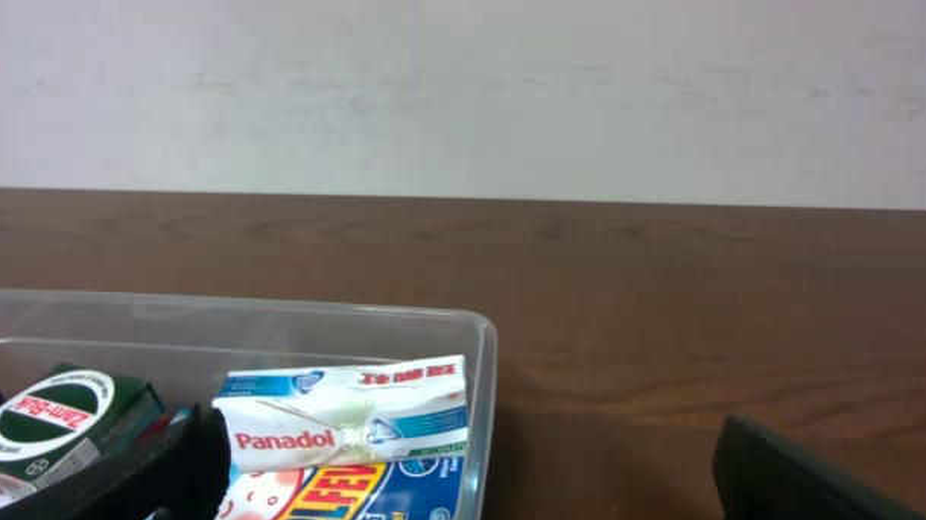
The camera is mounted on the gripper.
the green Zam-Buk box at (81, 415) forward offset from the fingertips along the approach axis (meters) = 0.11
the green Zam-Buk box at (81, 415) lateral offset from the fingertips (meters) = left by 0.19
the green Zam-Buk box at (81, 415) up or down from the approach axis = down
